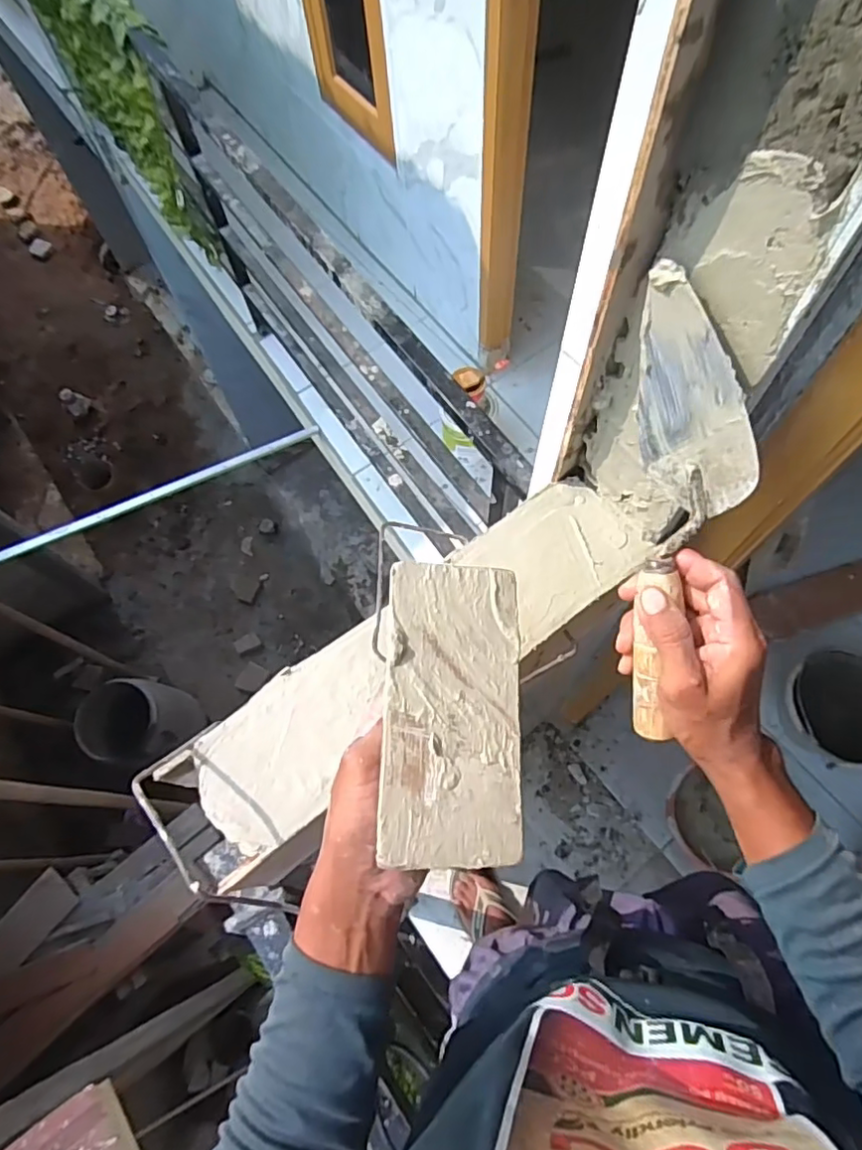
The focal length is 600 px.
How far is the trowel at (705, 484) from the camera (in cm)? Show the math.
Edges: (667, 258), (661, 741)
True span ≈ 32.7 cm
Span in the image = √((667 − 661)² + (741 − 258)²) = 483 px
Depth = focal length × true span / span in the image = 600 × 32.7 / 483 = 40.6 cm
